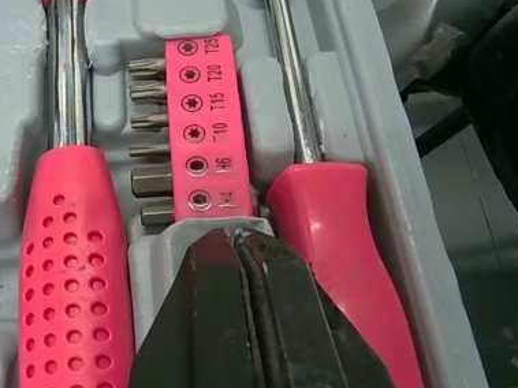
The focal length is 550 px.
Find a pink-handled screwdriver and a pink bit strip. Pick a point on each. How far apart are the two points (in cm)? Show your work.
Pink-handled screwdriver: pixel (323, 220), depth: about 10.2 cm
Pink bit strip: pixel (198, 126), depth: about 11.7 cm
Offset across the image: about 3.0 cm
Depth offset = 11.7 - 10.2 = 1.5 cm
Straight-line distance = sqrt(offset across the image^2 + depth offset^2) = sqrt(3.0^2 + 1.5^2) = 3.4 cm
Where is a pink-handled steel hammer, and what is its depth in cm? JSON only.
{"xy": [70, 261], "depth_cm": 10.3}
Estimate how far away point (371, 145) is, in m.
0.12
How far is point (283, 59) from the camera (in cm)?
12.5
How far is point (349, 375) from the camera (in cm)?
6.3
